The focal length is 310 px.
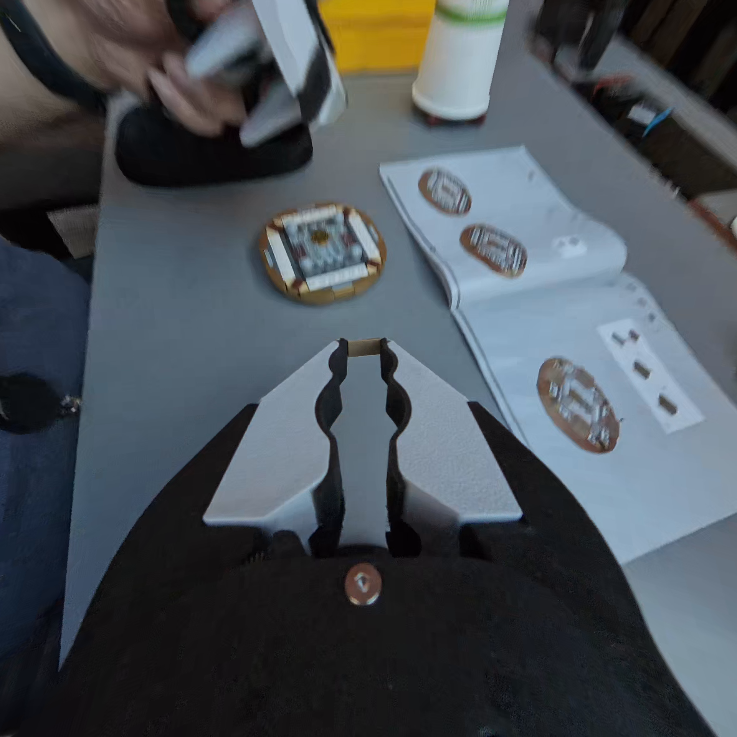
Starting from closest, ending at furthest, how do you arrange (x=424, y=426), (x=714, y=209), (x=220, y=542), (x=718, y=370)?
1. (x=220, y=542)
2. (x=424, y=426)
3. (x=718, y=370)
4. (x=714, y=209)

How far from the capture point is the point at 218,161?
289 mm

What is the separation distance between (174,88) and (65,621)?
29.2 centimetres

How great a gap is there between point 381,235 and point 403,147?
0.165m

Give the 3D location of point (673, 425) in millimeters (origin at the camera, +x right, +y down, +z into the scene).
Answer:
(221, 41, 224)

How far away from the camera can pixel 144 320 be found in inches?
9.15

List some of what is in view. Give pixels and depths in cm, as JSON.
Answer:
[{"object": "grey table", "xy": [179, 319], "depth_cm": 23.5}, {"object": "white cup", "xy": [458, 60], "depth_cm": 31.2}, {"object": "open instruction booklet", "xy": [538, 319], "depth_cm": 25.6}, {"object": "round tan-rimmed Lego build", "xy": [322, 253], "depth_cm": 25.0}, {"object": "black pouch", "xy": [211, 159], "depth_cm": 28.8}, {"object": "small tan brick", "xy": [364, 347], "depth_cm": 15.0}]

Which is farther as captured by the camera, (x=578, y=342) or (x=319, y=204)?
(x=319, y=204)

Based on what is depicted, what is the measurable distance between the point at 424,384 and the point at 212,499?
0.221 ft

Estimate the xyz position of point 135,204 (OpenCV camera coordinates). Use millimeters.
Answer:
(-212, -150, 282)

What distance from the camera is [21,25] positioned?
6.93 inches

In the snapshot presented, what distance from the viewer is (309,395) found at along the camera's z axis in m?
0.098

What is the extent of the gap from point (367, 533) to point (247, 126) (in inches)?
9.29

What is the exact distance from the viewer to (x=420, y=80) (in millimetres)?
349

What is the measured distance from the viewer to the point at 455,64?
31.6cm

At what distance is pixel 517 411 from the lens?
22.1 cm

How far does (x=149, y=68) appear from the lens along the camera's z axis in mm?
183

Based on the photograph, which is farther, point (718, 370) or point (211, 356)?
point (718, 370)
